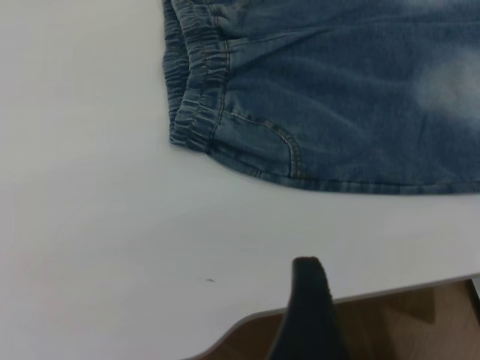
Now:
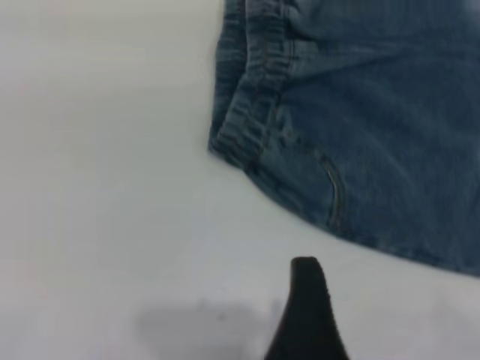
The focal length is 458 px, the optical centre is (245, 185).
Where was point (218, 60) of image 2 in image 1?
[166, 70]
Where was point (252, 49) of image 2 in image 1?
[192, 52]
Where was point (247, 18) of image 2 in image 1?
[184, 33]
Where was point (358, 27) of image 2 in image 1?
[280, 19]
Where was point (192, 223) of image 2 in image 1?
[169, 208]
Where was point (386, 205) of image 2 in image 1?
[341, 153]
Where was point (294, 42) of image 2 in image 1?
[227, 41]
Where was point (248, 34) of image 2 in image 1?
[187, 44]
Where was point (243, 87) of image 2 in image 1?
[190, 85]
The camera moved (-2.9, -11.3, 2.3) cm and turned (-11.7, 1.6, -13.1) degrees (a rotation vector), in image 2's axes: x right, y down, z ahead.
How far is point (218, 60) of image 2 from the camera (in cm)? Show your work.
Match in image 1: (166, 70)
Lens distortion: small
Corrected for the turn = (166, 70) rotated by (11.7, -1.6, 13.1) degrees = (188, -55)
Shift in y = -55 − 60 = -115 px
Pixels from centre = -55 − 185 = -240 px
Depth = (focal length × move down − pixels from centre × move ahead) ÷ shift = (458 × (-11.3) − (-240) × 2.3) ÷ (-115) = (-5175.4 − (-552)) ÷ (-115) = -4623.4 ÷ (-115) = 40.2 cm
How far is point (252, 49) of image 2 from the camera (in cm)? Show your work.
Match in image 1: (192, 52)
Lens distortion: small
Corrected for the turn = (192, 52) rotated by (11.7, -1.6, 13.1) degrees = (220, -68)
Shift in y = -68 − 49 = -117 px
Pixels from centre = -68 − 185 = -253 px
Depth = (focal length × move down − pixels from centre × move ahead) ÷ shift = (458 × (-11.3) − (-253) × 2.3) ÷ (-117) = (-5175.4 − (-581.9)) ÷ (-117) = -4593.5 ÷ (-117) = 39.3 cm
